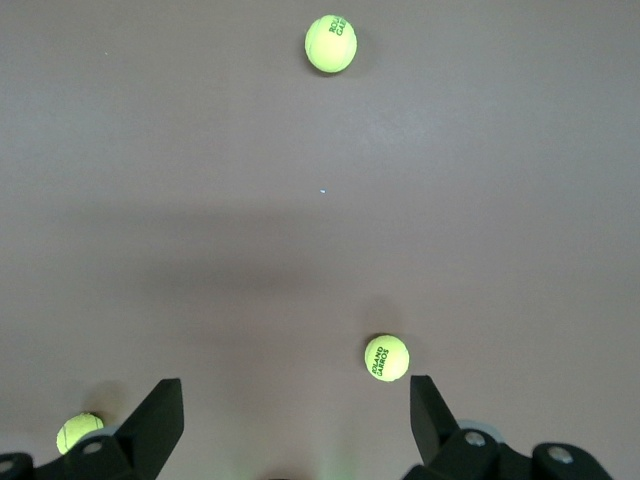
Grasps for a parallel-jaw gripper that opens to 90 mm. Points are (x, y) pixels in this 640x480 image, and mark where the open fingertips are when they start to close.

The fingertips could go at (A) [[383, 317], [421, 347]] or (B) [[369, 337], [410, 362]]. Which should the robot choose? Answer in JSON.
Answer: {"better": "B", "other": "misses"}

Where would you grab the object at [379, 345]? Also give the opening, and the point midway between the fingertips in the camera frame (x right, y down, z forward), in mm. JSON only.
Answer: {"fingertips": [[359, 362], [412, 346]], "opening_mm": 86, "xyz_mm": [99, 177, 605]}

